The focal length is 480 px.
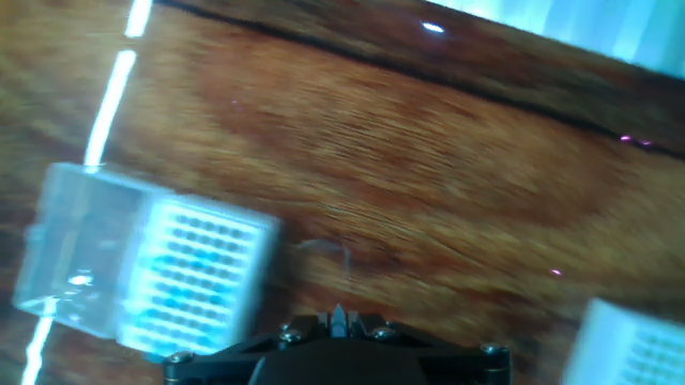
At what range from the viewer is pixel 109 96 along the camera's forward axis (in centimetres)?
34.2

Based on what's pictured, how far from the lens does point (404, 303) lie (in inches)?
13.05

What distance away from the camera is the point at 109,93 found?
342 millimetres

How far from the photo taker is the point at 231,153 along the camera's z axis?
33.6cm

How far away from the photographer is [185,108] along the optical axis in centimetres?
33.8

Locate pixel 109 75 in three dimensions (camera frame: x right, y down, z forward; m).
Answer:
(-0.166, -0.079, 0.342)

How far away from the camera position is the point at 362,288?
333 millimetres

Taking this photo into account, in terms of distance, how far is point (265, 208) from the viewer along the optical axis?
33.5cm

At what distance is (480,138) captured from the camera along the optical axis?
322 millimetres

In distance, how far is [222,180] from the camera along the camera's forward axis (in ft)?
1.106
